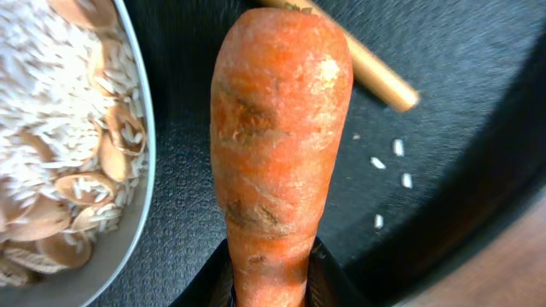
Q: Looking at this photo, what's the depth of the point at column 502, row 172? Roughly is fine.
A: Around 11 cm.
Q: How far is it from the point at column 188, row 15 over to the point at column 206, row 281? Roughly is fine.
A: Around 7 cm.
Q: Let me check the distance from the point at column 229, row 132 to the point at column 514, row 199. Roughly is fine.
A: Around 11 cm.
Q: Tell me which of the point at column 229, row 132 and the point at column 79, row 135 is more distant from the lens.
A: The point at column 79, row 135.
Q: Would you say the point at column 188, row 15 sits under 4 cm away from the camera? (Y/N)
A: N.
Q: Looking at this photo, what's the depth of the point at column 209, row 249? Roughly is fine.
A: Around 11 cm.
